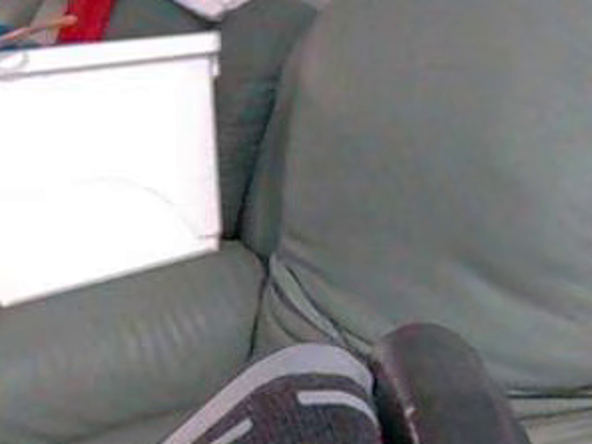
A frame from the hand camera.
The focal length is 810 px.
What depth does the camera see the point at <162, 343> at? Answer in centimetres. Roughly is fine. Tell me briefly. The point at <162, 343> is at a depth of 95 cm.
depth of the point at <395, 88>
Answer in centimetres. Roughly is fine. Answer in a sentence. From the viewpoint of this photo, the point at <395, 88> is 80 cm away.
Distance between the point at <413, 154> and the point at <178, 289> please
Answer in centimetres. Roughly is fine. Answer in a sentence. Measured point to point, the point at <413, 154> and the point at <178, 289> are 37 cm apart.
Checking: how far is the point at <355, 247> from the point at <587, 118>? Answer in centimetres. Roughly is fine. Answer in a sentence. The actual distance between the point at <355, 247> and the point at <587, 118> is close to 26 cm.
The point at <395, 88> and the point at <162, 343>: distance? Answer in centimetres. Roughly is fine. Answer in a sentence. The straight-line distance between the point at <395, 88> and the point at <162, 343> is 41 cm.
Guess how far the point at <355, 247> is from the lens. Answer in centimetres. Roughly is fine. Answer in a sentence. The z-distance from the camera to the point at <355, 247> is 83 cm.
